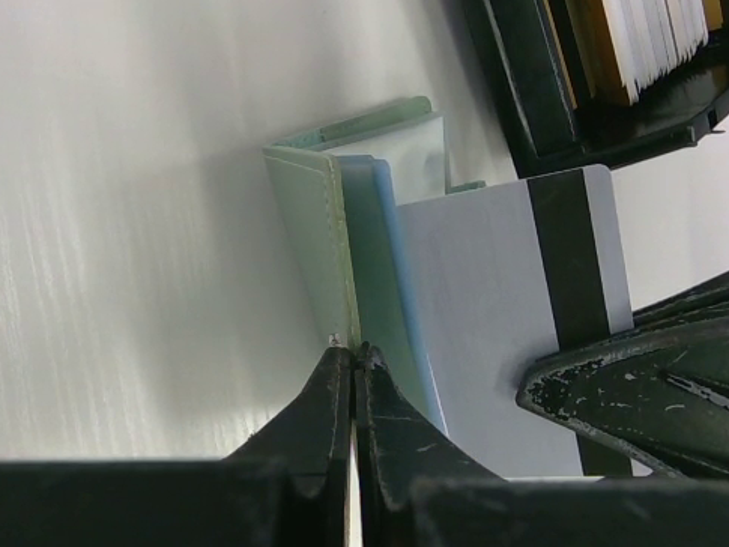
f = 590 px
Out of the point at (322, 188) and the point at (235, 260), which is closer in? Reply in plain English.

The point at (322, 188) is closer.

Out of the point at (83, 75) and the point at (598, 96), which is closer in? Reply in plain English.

The point at (83, 75) is closer.

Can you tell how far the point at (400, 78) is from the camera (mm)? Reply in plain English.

245 millimeters or so.

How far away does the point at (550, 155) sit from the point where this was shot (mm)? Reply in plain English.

About 249 millimeters from the camera.

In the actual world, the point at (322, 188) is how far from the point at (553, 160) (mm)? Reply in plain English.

Looks like 146 millimeters.

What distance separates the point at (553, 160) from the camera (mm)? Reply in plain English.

It's 249 millimeters away.

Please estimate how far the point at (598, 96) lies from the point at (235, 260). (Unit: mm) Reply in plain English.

Around 182 millimeters, point to point.

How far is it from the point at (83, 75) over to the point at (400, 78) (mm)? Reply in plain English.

About 124 millimeters, straight-line.

